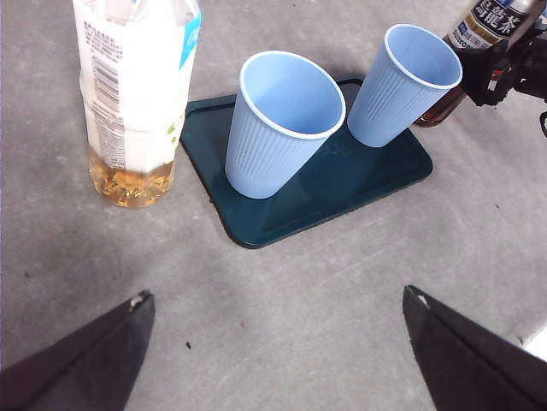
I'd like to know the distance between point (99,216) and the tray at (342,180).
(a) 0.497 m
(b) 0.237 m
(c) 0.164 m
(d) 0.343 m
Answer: b
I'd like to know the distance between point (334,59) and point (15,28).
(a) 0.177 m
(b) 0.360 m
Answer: b
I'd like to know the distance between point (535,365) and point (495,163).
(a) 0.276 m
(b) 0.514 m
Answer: b
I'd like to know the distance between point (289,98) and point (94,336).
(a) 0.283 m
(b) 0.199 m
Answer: a
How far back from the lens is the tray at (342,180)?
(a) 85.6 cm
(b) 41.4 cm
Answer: b
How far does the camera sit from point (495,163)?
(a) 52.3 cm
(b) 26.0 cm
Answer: a
